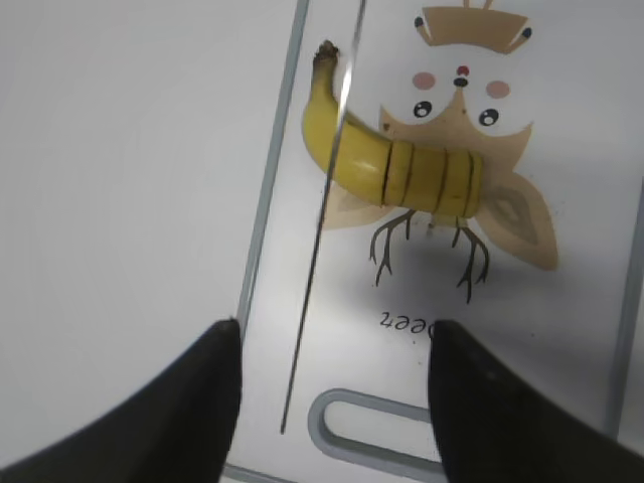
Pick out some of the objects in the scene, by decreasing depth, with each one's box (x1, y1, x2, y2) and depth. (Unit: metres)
- white cutting board: [228, 0, 644, 483], 0.291 m
- yellow toy banana: [303, 41, 483, 226], 0.276 m

